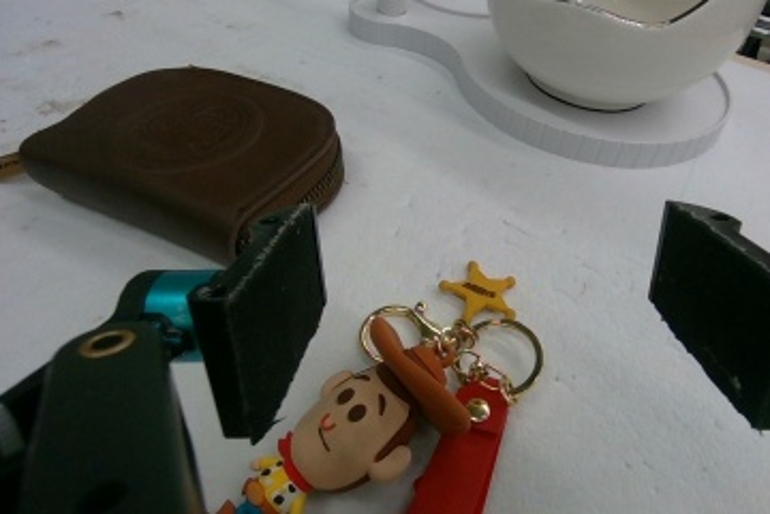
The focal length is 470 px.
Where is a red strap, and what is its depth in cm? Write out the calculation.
Location: (452, 485)
Edge pixels: (436, 446), (494, 461)
Size in the image = √((494 − 436)² + (461 − 446)²) = 60 px
Actual size ≈ 1.7 cm
Depth = focal length × actual size ÷ size in the image = 470 × 1.7 ÷ 60 = 13.3 cm
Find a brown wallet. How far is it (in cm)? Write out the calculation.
Location: (197, 148)
Edge pixels: (84, 105), (326, 205)
Size in the image = √((326 − 84)² + (205 − 105)²) = 262 px
Actual size ≈ 10.8 cm
Depth = focal length × actual size ÷ size in the image = 470 × 10.8 ÷ 262 = 19.4 cm
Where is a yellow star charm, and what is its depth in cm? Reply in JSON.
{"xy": [480, 290], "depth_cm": 17.6}
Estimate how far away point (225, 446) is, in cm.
13.2
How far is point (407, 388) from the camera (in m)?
0.122
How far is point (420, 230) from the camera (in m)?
0.198
